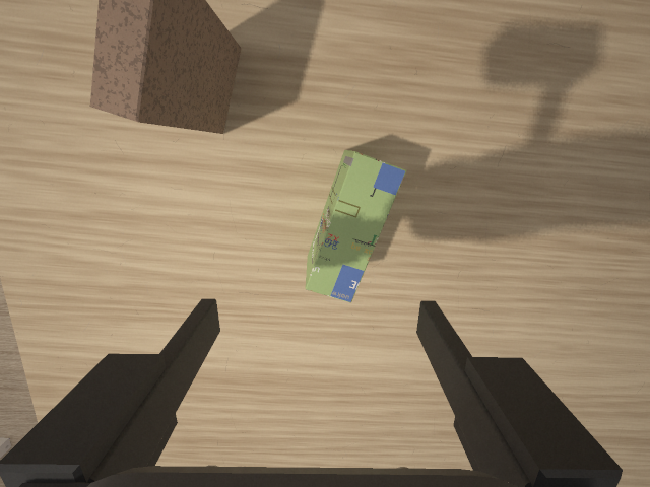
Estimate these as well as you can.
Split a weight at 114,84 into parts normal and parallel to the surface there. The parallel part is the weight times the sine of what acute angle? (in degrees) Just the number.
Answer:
0
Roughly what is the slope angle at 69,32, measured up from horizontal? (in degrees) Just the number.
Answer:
0
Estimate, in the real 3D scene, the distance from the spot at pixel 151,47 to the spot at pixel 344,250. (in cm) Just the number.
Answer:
14
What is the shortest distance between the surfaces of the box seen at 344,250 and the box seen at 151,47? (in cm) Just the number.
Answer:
10
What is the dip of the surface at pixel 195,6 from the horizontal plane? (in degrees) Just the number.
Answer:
90
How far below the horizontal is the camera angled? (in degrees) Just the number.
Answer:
72
